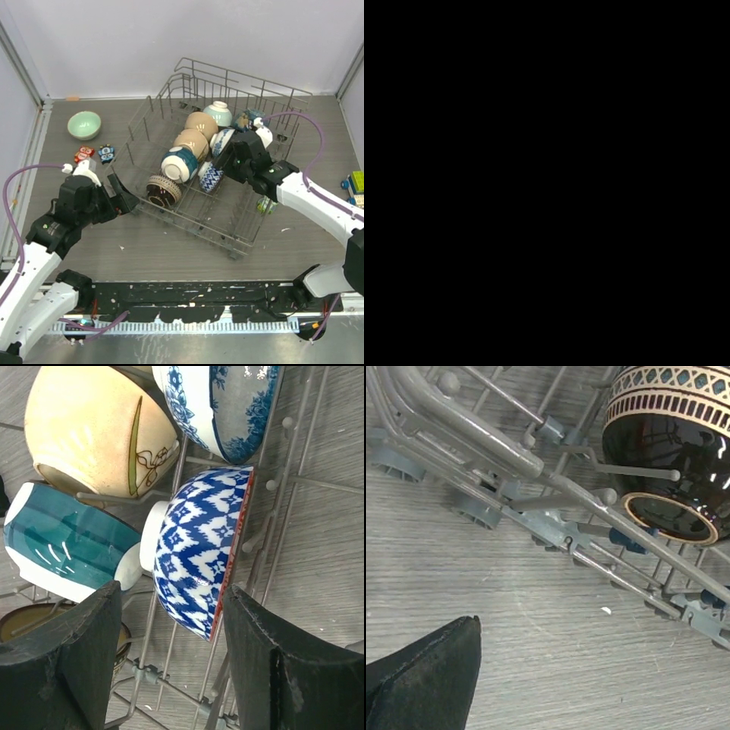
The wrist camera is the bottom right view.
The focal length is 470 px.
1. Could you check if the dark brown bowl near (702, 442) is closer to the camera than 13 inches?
yes
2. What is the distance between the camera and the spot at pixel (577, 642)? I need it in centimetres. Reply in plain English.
Seen from the camera, the spot at pixel (577, 642) lies at a depth of 32.0 centimetres.
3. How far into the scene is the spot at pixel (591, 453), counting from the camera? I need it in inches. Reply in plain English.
The estimated depth of the spot at pixel (591, 453) from the camera is 9.7 inches.
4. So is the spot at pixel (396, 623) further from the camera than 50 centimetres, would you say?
no
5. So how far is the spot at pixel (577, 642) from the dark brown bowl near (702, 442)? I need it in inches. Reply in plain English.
The vector from the spot at pixel (577, 642) to the dark brown bowl near (702, 442) has a length of 6.7 inches.
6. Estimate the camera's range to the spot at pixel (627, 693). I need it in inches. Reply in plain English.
From the viewpoint of this photo, the spot at pixel (627, 693) is 13.4 inches away.
